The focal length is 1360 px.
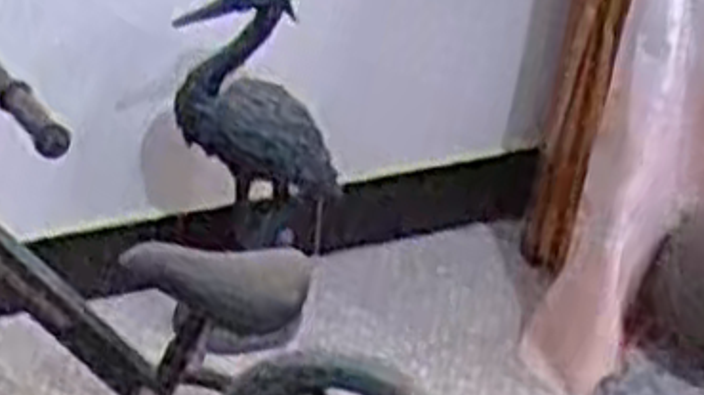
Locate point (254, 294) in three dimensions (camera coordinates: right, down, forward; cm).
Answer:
(-10.1, 10.1, 140.6)

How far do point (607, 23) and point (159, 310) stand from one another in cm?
64.6

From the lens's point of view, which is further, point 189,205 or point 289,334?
point 189,205

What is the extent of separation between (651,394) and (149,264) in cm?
74.1

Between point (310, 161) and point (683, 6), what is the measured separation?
1.485 feet

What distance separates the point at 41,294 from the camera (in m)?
1.402

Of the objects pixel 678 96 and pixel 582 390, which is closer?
pixel 678 96

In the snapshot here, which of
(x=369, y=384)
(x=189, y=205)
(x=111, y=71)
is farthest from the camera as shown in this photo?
(x=189, y=205)

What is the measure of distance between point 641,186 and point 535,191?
0.261 metres

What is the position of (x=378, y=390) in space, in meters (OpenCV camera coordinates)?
(0.028, 0.205, 1.445)

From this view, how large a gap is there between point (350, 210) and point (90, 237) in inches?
14.22

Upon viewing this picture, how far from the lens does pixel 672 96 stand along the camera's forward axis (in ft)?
5.252

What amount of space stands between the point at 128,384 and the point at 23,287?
0.157 metres

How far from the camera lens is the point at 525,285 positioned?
76.01 inches

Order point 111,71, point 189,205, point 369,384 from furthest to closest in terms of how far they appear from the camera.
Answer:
point 189,205 > point 111,71 > point 369,384

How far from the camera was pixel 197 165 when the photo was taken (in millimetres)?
1651

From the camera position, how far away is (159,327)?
1.608 m

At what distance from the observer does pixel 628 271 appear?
174.3 centimetres

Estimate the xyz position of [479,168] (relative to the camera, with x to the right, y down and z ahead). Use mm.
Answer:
(175, -39, 1888)

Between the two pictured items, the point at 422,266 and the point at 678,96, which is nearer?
the point at 678,96

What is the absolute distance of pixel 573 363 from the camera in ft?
5.863

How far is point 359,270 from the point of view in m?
1.748

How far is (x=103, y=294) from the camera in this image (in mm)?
1616
